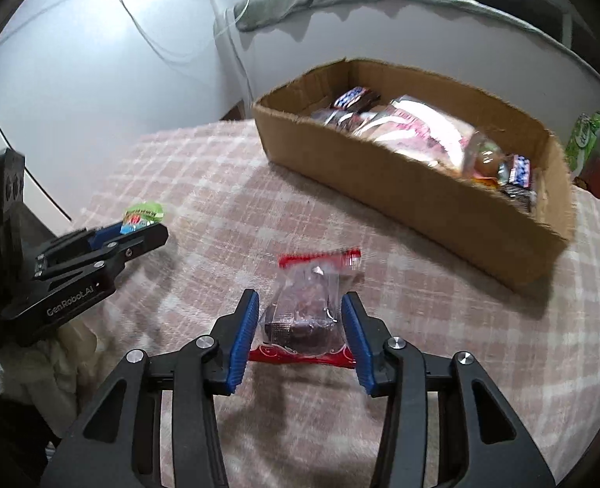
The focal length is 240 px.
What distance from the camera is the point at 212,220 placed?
0.20 metres

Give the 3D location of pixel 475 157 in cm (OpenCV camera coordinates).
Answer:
(15.2, -7.3, 15.6)

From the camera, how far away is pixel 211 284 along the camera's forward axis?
16.5 cm

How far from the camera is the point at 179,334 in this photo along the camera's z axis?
0.14 metres

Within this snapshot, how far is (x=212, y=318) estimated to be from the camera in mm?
150

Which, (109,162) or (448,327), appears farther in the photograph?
(109,162)

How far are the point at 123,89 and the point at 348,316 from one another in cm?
53.5

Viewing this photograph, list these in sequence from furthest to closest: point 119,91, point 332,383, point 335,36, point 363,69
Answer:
point 335,36
point 119,91
point 363,69
point 332,383

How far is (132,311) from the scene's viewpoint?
0.16 meters

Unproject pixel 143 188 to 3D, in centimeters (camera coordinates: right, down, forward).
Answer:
(-20.0, -6.9, 25.6)

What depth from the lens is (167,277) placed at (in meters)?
0.17

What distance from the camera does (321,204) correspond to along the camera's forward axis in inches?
7.41

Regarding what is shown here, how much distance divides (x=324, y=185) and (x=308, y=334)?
12.5 cm

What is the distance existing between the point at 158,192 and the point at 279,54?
1.821ft

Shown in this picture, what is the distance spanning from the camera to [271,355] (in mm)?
110

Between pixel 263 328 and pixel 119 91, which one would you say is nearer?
pixel 263 328

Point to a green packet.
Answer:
(586, 139)

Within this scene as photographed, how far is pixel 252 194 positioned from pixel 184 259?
0.08m

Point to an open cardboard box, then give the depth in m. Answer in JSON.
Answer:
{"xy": [432, 195], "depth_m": 0.119}
